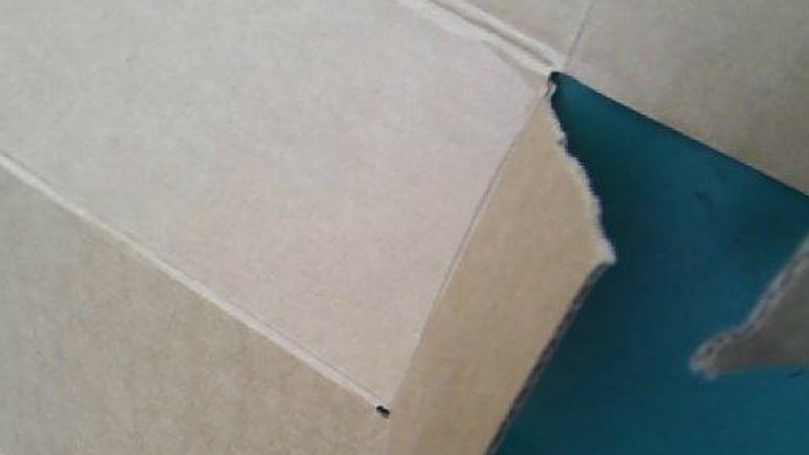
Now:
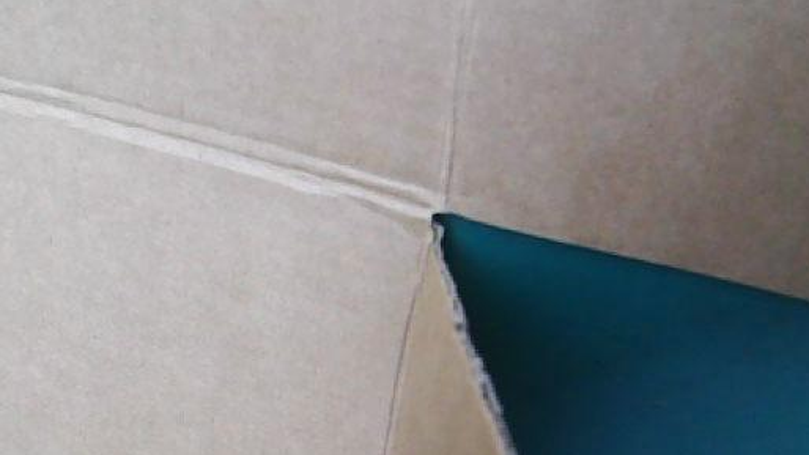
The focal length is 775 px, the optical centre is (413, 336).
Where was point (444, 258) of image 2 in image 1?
[552, 108]
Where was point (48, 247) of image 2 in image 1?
[213, 34]
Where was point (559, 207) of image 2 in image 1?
[655, 87]
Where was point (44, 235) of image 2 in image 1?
[214, 22]
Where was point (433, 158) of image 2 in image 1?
[565, 23]
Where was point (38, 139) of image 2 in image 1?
out of view
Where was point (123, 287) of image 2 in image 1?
[268, 83]
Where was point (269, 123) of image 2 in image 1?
out of view
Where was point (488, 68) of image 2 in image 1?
out of view
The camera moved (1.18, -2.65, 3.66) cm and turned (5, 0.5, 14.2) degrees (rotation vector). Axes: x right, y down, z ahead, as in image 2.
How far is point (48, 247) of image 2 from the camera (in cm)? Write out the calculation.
Match in image 1: (213, 34)
Lens distortion: small
Corrected for the turn = (213, 34) rotated by (-5, -0.5, -14.2) degrees = (153, 165)
Parallax in x = 153 − 48 = 105 px
Pixels from centre = 153 − 413 = -260 px
Depth = (focal length × move right − pixels from centre × move ahead) / parallax = (775 × 1.18 − (-260) × 3.66) / 105 = (914.5 − (-951.6)) / 105 = 1866.1 / 105 = 17.8 cm
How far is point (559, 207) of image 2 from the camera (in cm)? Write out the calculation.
Match in image 1: (655, 87)
Lens distortion: small
Corrected for the turn = (655, 87) rotated by (-5, -0.5, -14.2) degrees = (583, 111)
Parallax in y = 111 − 207 = -96 px
Pixels from centre = 111 − 336 = -225 px
Depth = (focal length × move down − pixels from centre × move ahead) / parallax = (775 × (-2.65) − (-225) × 3.66) / (-96) = (-2053.75 − (-823.5)) / (-96) = -1230.25 / (-96) = 12.8 cm
